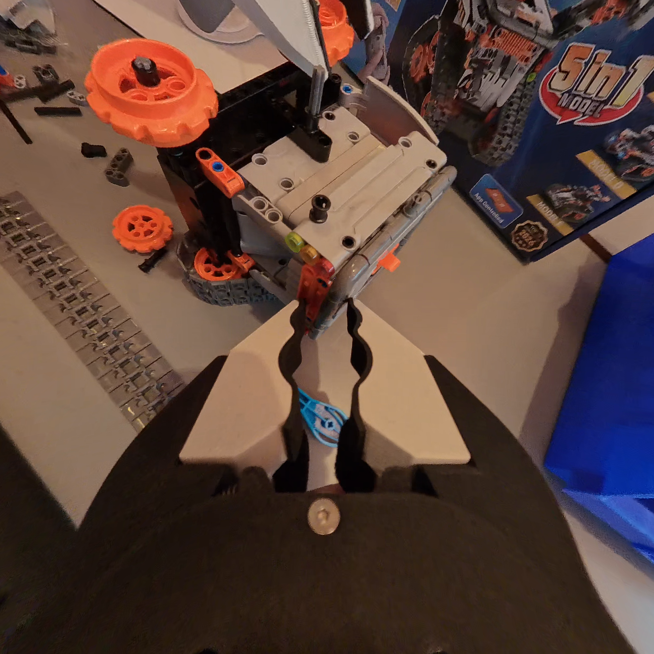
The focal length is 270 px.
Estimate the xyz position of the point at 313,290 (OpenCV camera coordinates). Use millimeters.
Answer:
(-6, -17, 131)

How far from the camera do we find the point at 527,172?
0.243 metres

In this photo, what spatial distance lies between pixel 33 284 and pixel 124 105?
0.582 ft

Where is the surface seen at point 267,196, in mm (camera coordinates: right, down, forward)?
(-25, -55, 116)

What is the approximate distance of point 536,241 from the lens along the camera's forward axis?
0.266 metres

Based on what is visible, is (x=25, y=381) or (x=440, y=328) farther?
(x=440, y=328)

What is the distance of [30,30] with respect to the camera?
248mm

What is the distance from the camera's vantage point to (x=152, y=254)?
209 millimetres

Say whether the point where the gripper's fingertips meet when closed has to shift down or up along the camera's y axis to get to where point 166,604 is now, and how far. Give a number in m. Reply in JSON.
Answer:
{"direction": "down", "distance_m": 0.055}

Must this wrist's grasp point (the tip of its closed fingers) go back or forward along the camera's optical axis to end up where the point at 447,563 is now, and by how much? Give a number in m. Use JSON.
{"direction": "back", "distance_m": 0.108}

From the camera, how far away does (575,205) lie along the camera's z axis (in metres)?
0.230

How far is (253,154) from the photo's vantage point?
0.126 meters

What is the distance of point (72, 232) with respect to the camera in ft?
0.678

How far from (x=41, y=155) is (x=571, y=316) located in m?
0.498

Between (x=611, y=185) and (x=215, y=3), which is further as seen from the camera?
(x=611, y=185)

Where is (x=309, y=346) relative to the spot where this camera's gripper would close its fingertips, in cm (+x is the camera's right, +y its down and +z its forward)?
(-1.5, 3.0, 6.5)

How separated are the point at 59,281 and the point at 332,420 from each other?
0.212 metres

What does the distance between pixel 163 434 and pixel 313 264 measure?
76 mm

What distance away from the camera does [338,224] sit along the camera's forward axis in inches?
4.42

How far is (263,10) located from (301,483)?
0.238m

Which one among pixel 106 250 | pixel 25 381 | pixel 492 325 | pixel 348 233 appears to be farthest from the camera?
pixel 492 325

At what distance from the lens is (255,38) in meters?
0.305

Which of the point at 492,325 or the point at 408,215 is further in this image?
the point at 492,325

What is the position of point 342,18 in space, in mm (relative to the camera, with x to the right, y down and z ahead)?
(7, -133, 118)

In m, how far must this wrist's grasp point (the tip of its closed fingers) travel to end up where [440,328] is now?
0.138

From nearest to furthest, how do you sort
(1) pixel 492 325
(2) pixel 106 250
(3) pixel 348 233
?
(3) pixel 348 233, (2) pixel 106 250, (1) pixel 492 325

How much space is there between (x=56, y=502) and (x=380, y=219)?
0.235m
